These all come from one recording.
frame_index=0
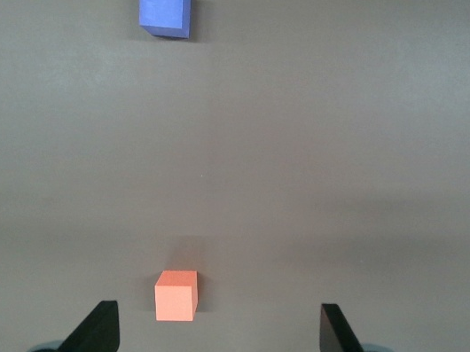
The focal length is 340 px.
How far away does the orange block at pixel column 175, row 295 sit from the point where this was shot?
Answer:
21.8 in.
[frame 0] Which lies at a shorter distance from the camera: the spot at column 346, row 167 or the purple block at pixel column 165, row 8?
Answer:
The purple block at pixel column 165, row 8.
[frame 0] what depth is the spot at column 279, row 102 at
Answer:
21.7 in.
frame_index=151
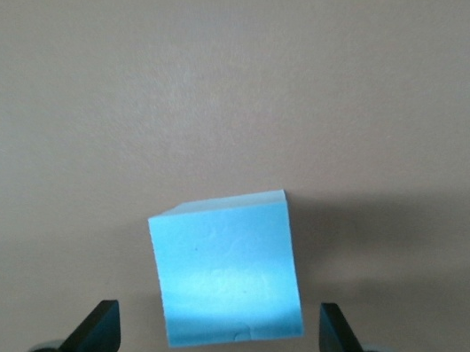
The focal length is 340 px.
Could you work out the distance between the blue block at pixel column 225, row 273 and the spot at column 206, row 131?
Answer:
3.9 in.
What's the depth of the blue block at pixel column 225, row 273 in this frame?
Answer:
5.3 in.
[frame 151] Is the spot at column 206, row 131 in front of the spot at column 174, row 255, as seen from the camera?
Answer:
No.
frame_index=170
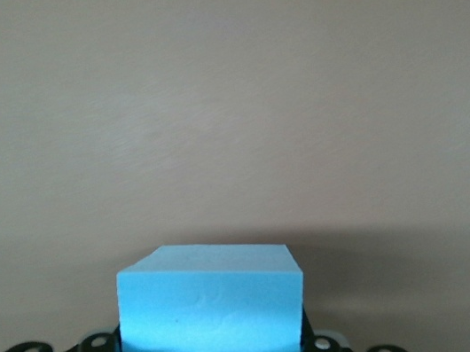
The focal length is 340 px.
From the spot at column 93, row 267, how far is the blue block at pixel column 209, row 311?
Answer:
3.7 in.
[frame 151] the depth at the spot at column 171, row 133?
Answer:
8.3 in.
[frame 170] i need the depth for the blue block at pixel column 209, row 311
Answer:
4.4 in.
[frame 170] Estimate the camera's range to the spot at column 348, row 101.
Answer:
6.9 in.
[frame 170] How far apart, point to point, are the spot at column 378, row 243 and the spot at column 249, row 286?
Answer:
3.6 in.
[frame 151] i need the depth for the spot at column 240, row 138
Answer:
8.1 in.
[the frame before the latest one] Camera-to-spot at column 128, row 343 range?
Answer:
8.7 in.
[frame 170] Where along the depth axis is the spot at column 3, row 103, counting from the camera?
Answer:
7.3 in.
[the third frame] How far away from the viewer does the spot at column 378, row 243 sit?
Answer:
6.7 in.
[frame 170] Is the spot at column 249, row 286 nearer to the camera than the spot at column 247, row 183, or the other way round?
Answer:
The spot at column 249, row 286.
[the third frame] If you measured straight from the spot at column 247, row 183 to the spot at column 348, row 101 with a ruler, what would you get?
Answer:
2.6 in.
